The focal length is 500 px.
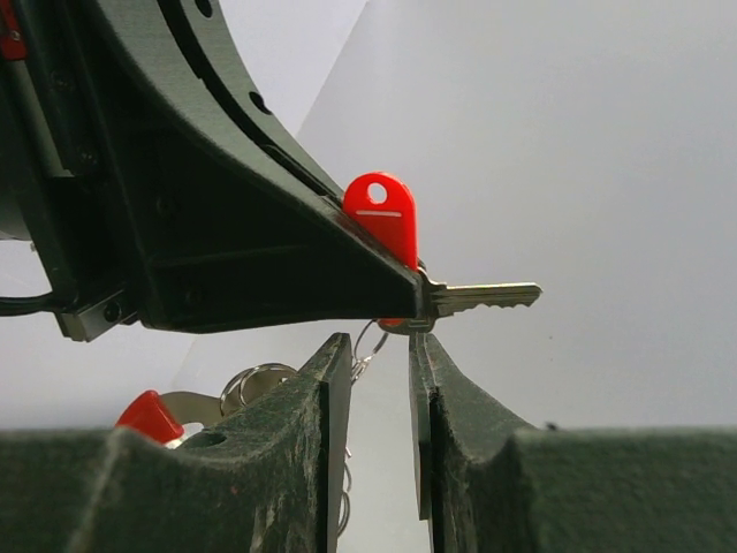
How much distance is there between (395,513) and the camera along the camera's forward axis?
76.5 centimetres

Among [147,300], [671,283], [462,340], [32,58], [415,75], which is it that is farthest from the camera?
[415,75]

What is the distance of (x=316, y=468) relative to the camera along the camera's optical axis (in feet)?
0.283

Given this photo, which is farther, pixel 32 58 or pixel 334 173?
pixel 334 173

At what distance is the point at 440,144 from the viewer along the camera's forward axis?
2.584 ft

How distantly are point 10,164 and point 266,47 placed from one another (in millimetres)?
712

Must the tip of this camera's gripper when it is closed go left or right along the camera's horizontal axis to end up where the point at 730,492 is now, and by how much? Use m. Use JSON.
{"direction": "right", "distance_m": 0.019}

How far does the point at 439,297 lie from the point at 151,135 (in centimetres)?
9.4

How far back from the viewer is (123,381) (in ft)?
2.861

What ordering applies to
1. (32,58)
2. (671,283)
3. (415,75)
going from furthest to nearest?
1. (415,75)
2. (671,283)
3. (32,58)

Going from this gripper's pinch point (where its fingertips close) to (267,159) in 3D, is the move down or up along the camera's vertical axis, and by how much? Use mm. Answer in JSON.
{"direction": "up", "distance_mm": 52}

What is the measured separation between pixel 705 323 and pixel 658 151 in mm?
237

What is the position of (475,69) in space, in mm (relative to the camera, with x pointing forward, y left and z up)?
(776, -168, 326)

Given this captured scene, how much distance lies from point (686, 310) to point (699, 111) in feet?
0.871

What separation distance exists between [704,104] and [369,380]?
0.621 m

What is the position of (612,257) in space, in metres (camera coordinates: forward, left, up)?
(0.661, -0.335, 0.026)

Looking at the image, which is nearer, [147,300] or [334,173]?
[147,300]

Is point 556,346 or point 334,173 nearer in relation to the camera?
point 556,346

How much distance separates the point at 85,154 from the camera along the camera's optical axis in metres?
0.134

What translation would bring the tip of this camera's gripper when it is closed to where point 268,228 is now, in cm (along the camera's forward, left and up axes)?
(-0.3, 3.2, 3.3)

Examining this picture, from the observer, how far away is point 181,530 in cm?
4.4

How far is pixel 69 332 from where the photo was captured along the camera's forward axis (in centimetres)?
14.6

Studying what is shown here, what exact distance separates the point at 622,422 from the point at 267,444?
2.275ft

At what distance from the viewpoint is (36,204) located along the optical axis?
13.8cm

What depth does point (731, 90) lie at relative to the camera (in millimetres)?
613

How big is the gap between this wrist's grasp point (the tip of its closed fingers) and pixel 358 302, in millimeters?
14

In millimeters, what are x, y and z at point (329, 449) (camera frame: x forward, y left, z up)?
(99, 7, -34)
